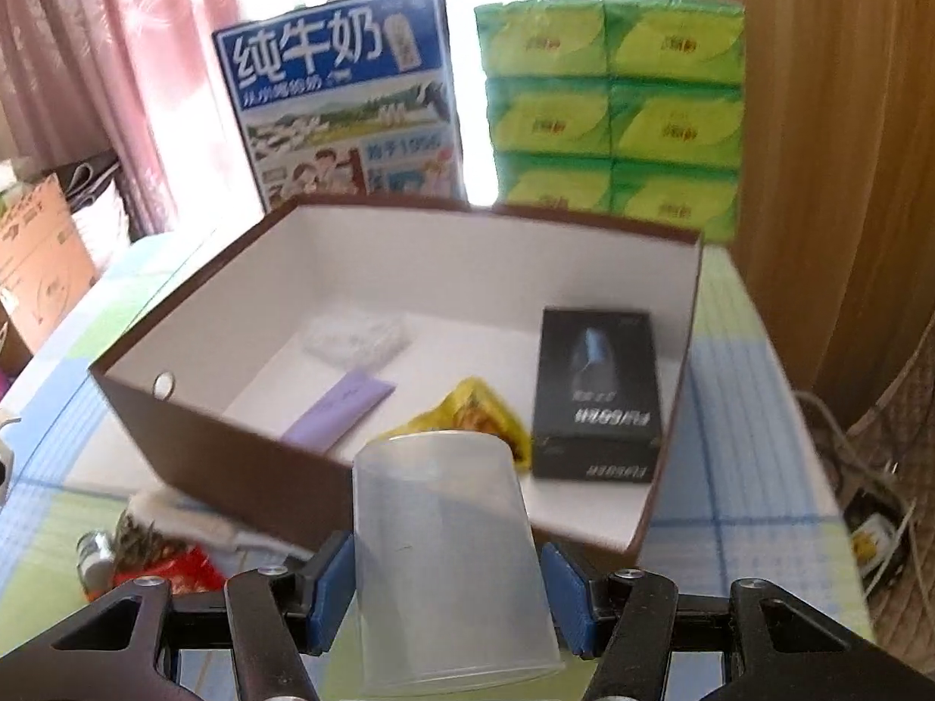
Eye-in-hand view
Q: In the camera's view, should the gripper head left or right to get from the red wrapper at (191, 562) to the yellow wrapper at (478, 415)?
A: Right
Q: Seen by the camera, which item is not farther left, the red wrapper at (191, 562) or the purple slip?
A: The purple slip
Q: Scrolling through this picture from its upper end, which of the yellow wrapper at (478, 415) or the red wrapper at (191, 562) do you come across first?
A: The yellow wrapper
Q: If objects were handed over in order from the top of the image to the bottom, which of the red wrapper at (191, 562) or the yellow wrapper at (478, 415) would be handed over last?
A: The red wrapper
